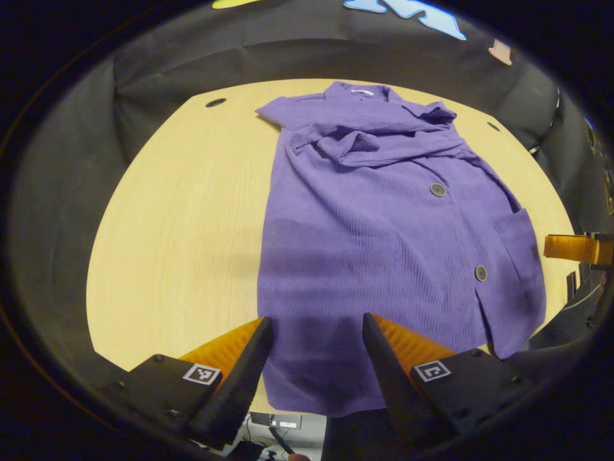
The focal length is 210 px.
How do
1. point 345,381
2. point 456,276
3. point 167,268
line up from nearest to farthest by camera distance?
point 345,381
point 456,276
point 167,268

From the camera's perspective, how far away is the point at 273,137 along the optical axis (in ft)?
0.99

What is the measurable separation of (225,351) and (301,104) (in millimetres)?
450

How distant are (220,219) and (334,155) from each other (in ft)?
0.53

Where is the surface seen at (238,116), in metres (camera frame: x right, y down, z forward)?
(-0.150, -0.279, 0.362)

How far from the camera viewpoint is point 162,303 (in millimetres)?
172

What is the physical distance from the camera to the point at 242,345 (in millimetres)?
101

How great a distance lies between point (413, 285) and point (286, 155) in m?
0.23

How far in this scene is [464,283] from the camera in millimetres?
162

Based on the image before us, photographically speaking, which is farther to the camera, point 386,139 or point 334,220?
point 386,139

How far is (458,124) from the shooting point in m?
0.35

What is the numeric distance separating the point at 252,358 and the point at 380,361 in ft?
0.24

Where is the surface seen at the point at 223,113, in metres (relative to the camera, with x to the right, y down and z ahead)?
(-0.202, -0.316, 0.384)

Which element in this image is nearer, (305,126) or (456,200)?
(456,200)

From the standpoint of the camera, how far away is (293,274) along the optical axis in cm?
18.2

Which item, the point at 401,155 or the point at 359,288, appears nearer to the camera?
the point at 359,288

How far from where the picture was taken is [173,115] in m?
0.43

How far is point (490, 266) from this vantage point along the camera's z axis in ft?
0.55

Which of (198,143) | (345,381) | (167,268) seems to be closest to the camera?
(345,381)

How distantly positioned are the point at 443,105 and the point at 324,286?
50.9 centimetres

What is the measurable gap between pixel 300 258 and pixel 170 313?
0.16m

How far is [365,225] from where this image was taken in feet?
0.65

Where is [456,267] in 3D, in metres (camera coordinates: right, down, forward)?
(0.159, 0.044, 0.173)
